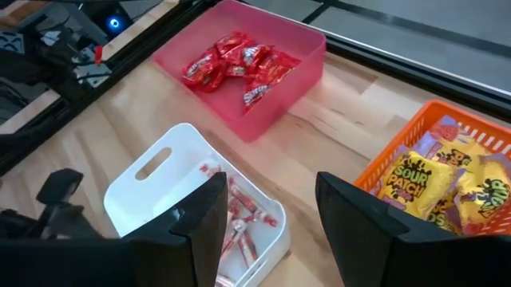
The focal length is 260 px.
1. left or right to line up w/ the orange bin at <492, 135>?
right
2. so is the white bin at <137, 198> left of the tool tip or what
yes
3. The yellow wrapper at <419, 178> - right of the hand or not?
yes
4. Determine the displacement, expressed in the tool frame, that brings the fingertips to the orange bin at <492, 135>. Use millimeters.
right: 215 mm / down: 25 mm / forward: 135 mm
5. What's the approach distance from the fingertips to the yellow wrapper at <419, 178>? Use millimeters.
108 mm
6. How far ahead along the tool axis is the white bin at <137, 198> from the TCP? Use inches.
7.7 in
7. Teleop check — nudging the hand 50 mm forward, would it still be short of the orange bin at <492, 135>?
yes
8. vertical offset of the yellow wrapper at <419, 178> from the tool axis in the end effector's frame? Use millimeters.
down: 56 mm
